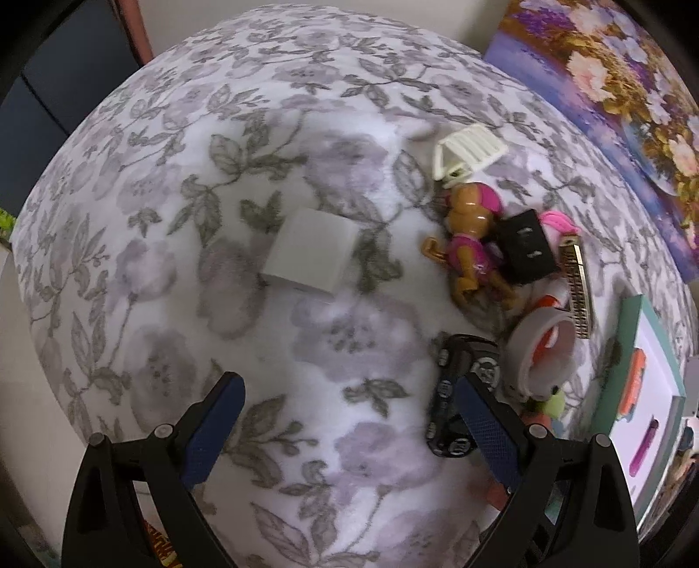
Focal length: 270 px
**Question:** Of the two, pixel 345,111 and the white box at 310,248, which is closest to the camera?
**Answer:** the white box at 310,248

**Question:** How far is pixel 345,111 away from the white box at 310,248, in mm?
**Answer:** 138 mm

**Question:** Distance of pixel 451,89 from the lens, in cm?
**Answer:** 21 cm

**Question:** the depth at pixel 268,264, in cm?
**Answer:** 13 cm

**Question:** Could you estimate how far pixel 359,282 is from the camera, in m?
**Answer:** 0.16 m

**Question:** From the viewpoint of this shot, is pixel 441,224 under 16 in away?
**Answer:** yes

